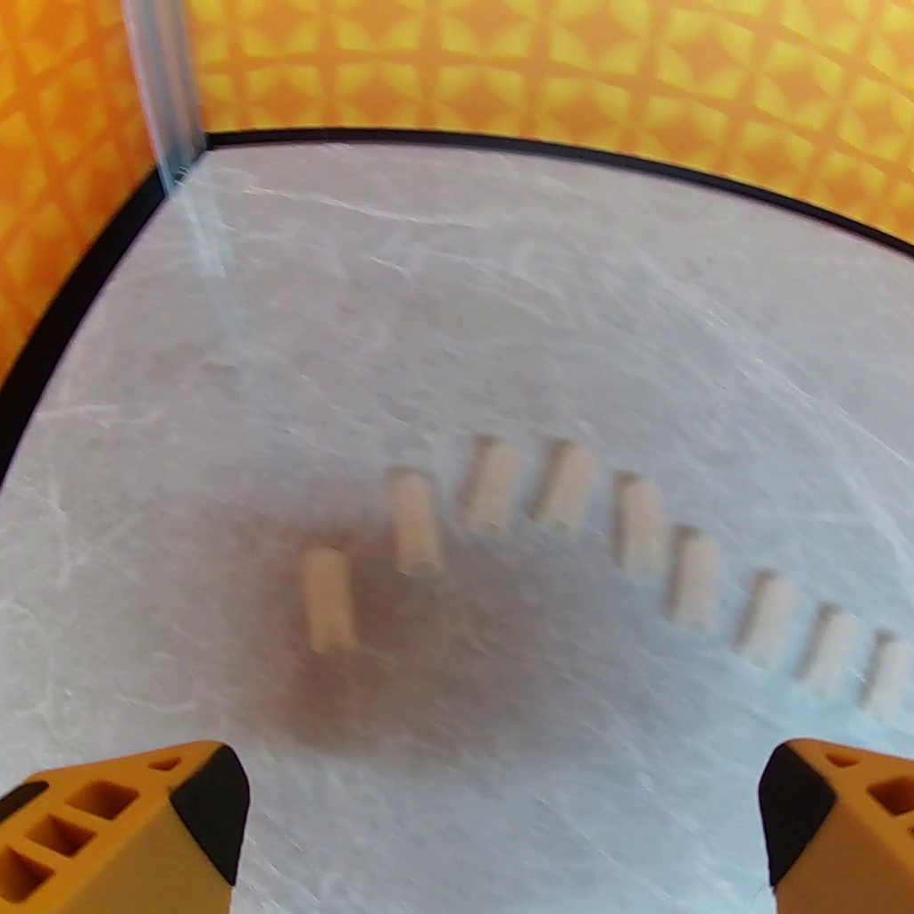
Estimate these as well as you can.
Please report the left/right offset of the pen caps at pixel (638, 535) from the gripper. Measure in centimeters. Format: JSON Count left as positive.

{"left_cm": -7.1}

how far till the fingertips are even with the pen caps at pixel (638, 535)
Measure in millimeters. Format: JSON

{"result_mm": 137}

